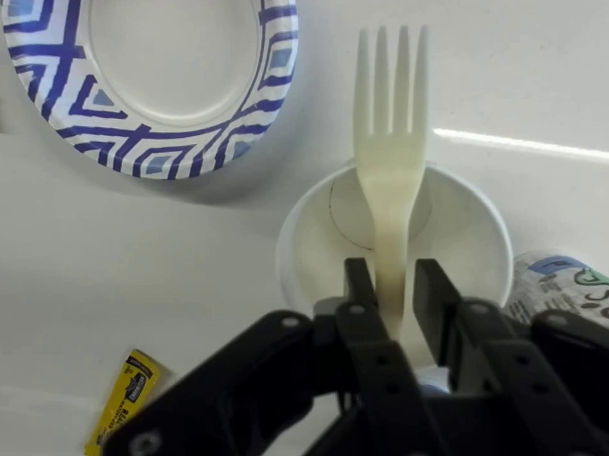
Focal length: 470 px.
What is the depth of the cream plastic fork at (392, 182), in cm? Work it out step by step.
Real size ≈ 2.0 cm
Opposite edges: (360, 182), (420, 182)
Size in pixels = 420 − 360 = 60 px
Depth = focal length × real size / size in pixels = 470 × 2.0 / 60 = 15.7 cm
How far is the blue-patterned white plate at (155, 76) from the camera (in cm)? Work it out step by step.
Real size ≈ 13.8 cm
Opposite edges: (25, 89), (287, 89)
Size in pixels = 287 − 25 = 262 px
Depth = focal length × real size / size in pixels = 470 × 13.8 / 262 = 24.8 cm
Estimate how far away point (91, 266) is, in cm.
31.7
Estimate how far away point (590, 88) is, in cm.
25.0
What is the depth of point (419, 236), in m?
0.274
